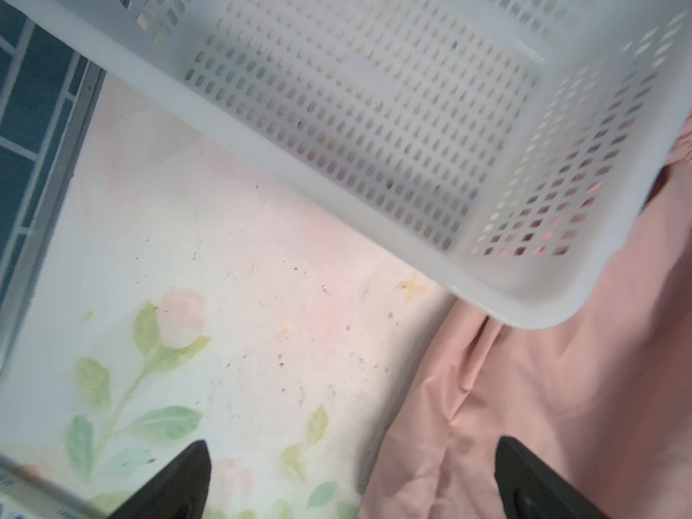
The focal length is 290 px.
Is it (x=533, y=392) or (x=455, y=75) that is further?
(x=455, y=75)

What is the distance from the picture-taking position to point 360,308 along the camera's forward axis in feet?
0.81

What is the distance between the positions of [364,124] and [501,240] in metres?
0.14

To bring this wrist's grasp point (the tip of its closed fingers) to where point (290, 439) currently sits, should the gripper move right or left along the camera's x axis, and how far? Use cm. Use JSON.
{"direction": "left", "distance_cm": 4.7}

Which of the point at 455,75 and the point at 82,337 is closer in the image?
the point at 82,337

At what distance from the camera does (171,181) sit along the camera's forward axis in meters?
0.24

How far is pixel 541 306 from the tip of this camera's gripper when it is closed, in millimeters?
118

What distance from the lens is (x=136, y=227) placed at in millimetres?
240

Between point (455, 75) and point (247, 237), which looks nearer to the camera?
point (247, 237)

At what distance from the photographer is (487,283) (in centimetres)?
14.6

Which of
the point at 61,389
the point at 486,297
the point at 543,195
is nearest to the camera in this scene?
the point at 486,297

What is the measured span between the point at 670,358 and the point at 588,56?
0.24 metres

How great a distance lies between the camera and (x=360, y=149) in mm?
259

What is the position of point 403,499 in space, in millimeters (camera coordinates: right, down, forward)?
(50, 191, 234)

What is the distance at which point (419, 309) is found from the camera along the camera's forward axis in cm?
25.0

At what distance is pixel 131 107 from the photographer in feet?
0.81

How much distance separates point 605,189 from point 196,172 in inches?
11.10

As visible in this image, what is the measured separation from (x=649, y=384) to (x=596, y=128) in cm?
20.0

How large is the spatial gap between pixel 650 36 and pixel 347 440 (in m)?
0.34

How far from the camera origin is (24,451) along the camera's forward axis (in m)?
0.22

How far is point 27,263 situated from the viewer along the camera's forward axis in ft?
0.76

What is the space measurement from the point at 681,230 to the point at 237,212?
37.1 centimetres

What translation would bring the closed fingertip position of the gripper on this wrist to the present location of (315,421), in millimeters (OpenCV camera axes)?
(-27, 69, 146)

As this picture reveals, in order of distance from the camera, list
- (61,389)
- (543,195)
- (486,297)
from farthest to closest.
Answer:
(61,389) → (543,195) → (486,297)

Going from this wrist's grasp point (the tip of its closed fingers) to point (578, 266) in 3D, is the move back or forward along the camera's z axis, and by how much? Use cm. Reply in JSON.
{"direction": "forward", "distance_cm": 5.8}

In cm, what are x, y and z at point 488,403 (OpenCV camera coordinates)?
(12.4, 11.7, 24.2)

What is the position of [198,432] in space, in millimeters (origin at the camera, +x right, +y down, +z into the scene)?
(-119, 130, 228)
